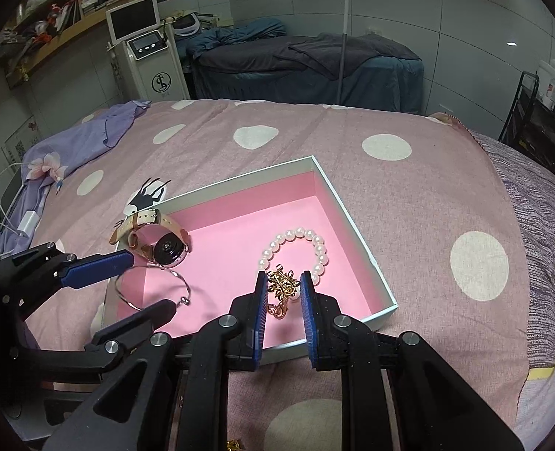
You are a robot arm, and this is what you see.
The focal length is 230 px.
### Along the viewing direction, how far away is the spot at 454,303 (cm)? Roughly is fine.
13 centimetres

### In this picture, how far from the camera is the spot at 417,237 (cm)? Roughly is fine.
17 centimetres

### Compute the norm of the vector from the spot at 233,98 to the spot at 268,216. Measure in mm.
1228 millimetres

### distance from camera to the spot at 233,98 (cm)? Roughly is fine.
117 centimetres

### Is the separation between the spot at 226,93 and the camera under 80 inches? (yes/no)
Yes

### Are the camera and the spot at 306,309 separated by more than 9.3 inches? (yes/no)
No

